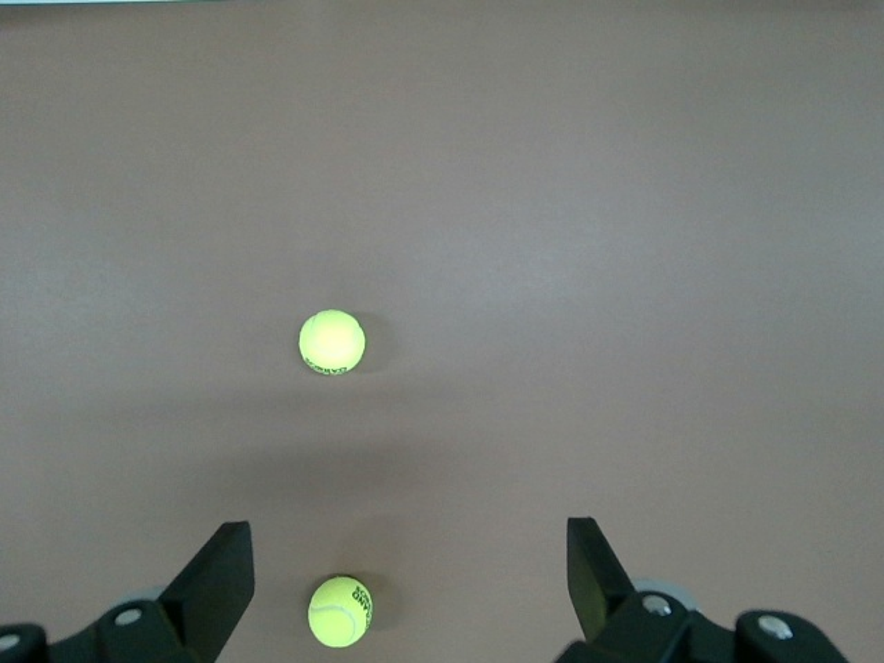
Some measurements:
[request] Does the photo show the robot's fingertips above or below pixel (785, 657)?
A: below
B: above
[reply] B
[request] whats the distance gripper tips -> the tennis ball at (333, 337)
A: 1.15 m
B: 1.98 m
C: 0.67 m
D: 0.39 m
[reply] D
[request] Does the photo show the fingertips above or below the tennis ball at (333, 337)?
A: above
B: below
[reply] B
